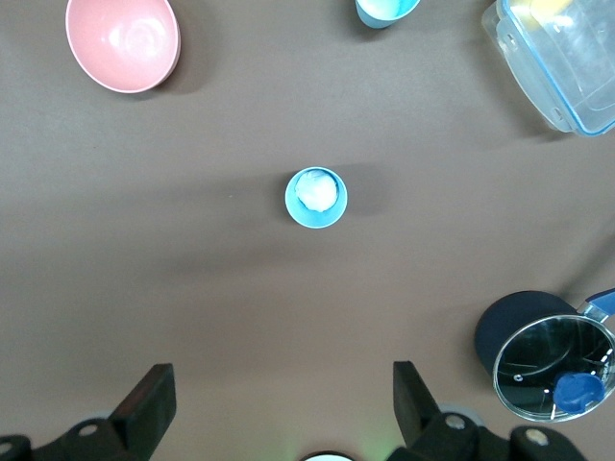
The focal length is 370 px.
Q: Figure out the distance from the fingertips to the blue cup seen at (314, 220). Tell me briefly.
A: 36.4 centimetres.
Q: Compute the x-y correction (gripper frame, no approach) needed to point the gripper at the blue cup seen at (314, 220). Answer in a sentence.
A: The gripper should go 2.1 centimetres right and 3.4 centimetres up.
